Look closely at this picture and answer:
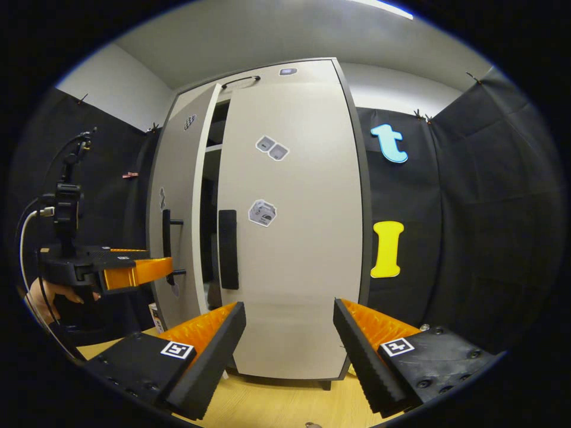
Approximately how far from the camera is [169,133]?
36.8cm

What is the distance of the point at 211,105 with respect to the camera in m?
0.25

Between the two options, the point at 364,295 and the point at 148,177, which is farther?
the point at 148,177

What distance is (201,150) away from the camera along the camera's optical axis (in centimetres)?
24.1

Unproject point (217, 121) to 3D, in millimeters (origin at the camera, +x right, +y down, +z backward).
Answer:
(-228, -358, -547)

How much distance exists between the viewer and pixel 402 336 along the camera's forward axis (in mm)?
67

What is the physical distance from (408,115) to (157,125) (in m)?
1.91

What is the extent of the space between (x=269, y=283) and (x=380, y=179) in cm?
87.2

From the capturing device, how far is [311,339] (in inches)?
10.18

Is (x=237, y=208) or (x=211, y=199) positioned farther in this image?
(x=211, y=199)

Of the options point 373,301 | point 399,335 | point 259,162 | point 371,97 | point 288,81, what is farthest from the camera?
point 371,97

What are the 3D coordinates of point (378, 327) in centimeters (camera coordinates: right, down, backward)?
(5.5, 7.5, -8.3)

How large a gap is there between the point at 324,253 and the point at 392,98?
1.45m

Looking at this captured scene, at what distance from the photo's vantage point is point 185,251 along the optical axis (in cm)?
23.5

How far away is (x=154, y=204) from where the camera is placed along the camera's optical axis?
0.36 metres

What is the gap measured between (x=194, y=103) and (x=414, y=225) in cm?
105.7

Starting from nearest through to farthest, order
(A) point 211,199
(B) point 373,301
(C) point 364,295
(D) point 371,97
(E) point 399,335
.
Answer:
(E) point 399,335 < (C) point 364,295 < (A) point 211,199 < (B) point 373,301 < (D) point 371,97

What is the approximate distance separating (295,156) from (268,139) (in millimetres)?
59

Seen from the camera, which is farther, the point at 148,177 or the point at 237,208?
the point at 148,177

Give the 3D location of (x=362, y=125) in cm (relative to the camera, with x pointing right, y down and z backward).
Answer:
(46.0, -60.8, -96.1)

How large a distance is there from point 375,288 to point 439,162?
91.2 cm

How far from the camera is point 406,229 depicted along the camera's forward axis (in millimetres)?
829

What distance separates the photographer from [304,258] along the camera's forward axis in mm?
280
